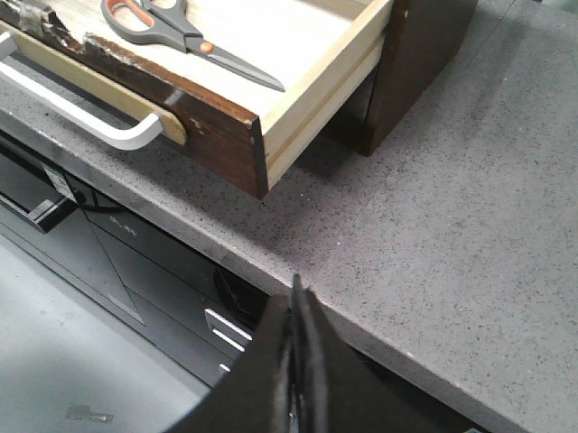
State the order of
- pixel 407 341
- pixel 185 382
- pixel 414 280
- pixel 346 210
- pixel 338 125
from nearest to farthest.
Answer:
1. pixel 407 341
2. pixel 414 280
3. pixel 346 210
4. pixel 338 125
5. pixel 185 382

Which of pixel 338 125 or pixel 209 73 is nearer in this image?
pixel 209 73

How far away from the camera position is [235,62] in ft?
1.213

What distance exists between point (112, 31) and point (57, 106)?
127 millimetres

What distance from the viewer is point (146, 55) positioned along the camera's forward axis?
383mm

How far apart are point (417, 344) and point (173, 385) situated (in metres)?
0.878

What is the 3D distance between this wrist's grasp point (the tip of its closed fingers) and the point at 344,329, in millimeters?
275

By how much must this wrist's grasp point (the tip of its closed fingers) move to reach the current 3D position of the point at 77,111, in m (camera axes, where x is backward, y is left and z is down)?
(-0.188, 0.145, -0.096)

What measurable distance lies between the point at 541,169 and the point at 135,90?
41.0 cm

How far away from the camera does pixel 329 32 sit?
15.49 inches

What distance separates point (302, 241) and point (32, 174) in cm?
50.1

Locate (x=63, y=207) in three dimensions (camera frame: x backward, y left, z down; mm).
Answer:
(-682, 339, 2)

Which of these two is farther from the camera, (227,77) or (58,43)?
(227,77)

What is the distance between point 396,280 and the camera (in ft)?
1.265

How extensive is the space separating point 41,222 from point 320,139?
460 millimetres

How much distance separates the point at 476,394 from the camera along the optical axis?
332 mm

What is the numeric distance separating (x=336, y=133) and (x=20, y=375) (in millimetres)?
1041

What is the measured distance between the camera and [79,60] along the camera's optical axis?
0.316m

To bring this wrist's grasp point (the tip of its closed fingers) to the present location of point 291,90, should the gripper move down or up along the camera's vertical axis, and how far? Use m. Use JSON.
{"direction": "up", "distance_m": 0.106}

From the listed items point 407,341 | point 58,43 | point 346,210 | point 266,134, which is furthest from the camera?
point 346,210

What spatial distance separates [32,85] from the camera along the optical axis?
31.8 cm

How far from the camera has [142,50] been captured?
0.387m

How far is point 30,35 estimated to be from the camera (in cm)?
33.3

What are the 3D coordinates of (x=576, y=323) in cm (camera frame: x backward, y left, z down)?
(-36.9, -23.9, 9.7)

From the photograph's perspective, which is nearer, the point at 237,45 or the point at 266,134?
the point at 266,134

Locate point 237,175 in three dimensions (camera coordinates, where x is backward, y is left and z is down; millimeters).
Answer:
(-301, 33, -21)

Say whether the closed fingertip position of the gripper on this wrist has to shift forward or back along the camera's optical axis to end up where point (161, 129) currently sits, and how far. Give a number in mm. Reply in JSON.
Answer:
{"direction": "forward", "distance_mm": 189}
